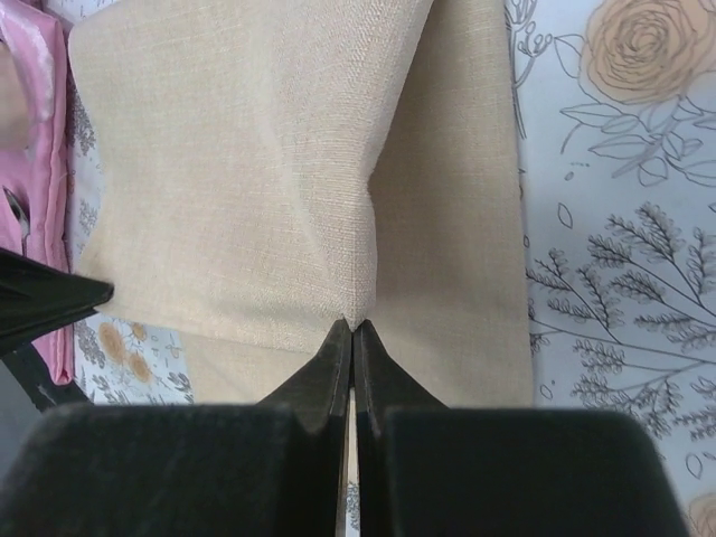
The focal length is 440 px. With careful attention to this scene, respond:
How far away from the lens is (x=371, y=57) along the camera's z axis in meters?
0.16

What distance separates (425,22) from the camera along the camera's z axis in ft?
0.56

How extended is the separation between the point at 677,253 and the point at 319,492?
15.4 cm

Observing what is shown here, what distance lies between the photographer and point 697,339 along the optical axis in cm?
15.4

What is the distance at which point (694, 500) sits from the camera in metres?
0.17

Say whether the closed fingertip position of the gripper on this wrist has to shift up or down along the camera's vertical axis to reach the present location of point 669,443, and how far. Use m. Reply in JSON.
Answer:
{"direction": "down", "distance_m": 0.047}

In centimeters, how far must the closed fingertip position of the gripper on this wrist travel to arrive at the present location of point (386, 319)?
7.2

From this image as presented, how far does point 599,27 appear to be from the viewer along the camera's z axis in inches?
5.75

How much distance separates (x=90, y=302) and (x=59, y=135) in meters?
0.15

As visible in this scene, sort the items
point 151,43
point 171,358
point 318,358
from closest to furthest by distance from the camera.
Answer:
point 318,358, point 151,43, point 171,358

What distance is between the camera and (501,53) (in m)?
0.16

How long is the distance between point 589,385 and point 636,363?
0.067 feet

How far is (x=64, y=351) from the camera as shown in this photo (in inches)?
17.40

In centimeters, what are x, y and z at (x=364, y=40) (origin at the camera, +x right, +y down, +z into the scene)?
(0.2, -8.4, 15.7)

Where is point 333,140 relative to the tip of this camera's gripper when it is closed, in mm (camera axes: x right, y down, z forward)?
(-8, -70, 18)

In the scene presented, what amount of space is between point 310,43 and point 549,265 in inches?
5.17

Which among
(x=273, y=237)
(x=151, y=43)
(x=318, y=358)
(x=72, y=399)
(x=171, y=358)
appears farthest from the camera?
(x=72, y=399)

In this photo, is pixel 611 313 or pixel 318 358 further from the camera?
pixel 611 313

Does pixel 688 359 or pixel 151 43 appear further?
pixel 151 43

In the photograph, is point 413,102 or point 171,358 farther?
point 171,358

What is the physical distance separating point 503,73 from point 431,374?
13.6cm

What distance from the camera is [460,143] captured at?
0.588 ft

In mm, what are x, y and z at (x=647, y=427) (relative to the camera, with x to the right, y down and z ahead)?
(113, 61, 171)

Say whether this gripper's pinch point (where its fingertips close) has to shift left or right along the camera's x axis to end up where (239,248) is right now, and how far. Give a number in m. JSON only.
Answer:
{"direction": "left", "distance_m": 0.061}

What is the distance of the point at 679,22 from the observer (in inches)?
5.32

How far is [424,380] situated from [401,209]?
3.35 inches

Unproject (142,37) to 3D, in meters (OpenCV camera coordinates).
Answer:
(-0.125, -0.136, 0.251)
